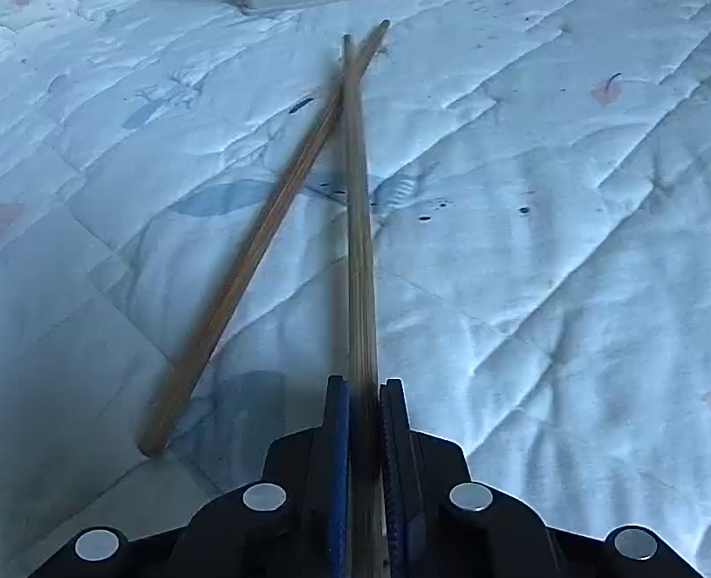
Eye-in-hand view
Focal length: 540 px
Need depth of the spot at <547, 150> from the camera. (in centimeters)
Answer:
17.9 centimeters.
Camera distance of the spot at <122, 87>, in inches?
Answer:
11.5 inches.
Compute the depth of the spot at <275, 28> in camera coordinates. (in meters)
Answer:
0.294 meters.
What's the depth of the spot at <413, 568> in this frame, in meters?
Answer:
0.067 meters.
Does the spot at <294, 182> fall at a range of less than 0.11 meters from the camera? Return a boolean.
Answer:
False
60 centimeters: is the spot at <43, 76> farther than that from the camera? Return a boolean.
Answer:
False
